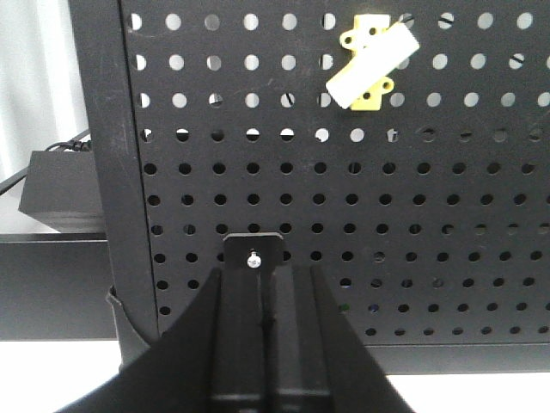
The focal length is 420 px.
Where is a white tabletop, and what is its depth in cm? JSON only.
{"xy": [481, 392], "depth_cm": 23.5}
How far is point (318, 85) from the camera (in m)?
0.182
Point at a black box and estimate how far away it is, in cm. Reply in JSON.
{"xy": [60, 188], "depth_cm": 25.3}
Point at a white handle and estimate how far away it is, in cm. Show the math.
Location: (372, 64)
Opposite edges: (360, 50), (382, 77)
Size in the image = √((382 − 360)² + (77 − 50)²) = 35 px
Actual size ≈ 1.4 cm
Depth = focal length × actual size / size in the image = 420 × 1.4 / 35 = 16.8 cm
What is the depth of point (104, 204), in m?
0.201
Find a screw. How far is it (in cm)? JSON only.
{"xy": [253, 261], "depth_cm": 21.0}
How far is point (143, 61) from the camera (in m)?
0.180
